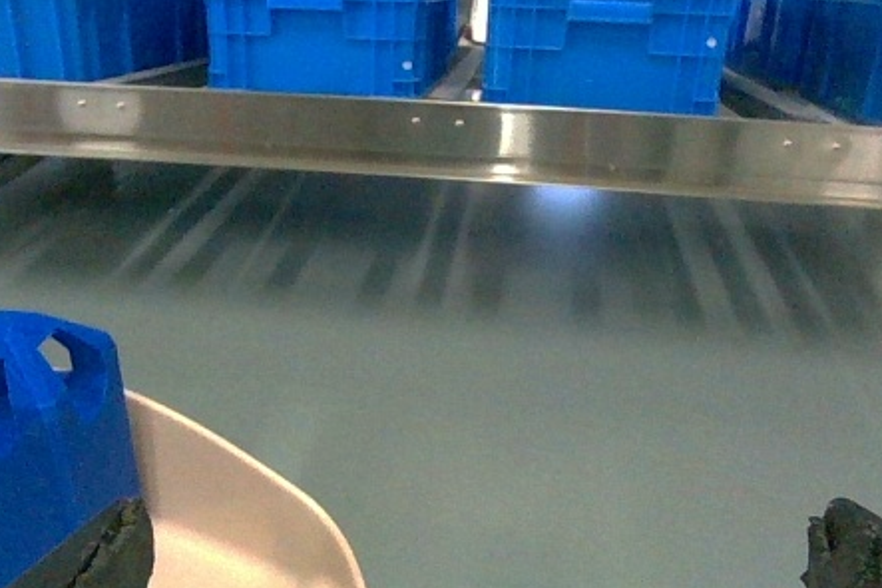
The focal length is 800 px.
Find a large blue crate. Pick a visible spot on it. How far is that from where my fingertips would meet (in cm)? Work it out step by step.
Where the fingertips would meet: pixel (466, 531), depth ~ 10.1 cm
Large blue crate: pixel (570, 44), depth ~ 106.8 cm
Forward = object depth - fingertip depth = 106.8 - 10.1 = 96.7 cm
Right of the fingertips ~ 22.5 cm
Down from the fingertips ~ -43.3 cm
Total distance = sqrt(forward**2 + right**2 + down**2) = sqrt(96.7**2 + 22.5**2 + (-43.3)**2) = 108.3 cm
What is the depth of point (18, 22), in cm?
112.7
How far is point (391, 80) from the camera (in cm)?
114.1
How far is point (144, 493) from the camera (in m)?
0.265
